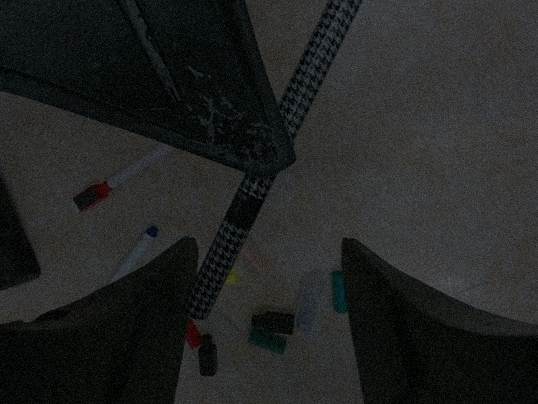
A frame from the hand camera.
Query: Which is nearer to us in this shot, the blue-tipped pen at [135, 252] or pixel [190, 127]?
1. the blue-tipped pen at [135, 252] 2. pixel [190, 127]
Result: 2
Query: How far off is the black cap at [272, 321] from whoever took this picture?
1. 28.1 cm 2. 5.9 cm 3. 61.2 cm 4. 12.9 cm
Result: 1
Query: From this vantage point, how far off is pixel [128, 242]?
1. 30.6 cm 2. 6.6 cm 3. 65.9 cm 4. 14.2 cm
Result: 1
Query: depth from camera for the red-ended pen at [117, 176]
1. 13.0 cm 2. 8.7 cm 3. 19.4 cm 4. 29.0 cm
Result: 4
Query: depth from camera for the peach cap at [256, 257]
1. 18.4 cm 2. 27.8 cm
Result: 2
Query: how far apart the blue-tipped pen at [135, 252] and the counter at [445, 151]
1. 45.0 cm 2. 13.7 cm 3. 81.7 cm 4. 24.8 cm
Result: 4
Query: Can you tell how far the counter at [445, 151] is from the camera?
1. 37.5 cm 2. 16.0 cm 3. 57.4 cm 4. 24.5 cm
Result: 4
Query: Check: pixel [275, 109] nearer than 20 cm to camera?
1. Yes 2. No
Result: 1
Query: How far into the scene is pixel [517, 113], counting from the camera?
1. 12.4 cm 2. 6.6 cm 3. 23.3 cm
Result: 3
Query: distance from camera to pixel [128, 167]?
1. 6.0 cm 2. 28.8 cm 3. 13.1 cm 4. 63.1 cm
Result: 2
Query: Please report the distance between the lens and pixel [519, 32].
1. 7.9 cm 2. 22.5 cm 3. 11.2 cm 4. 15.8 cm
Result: 2
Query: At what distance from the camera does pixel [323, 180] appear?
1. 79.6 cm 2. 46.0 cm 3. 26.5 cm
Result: 3
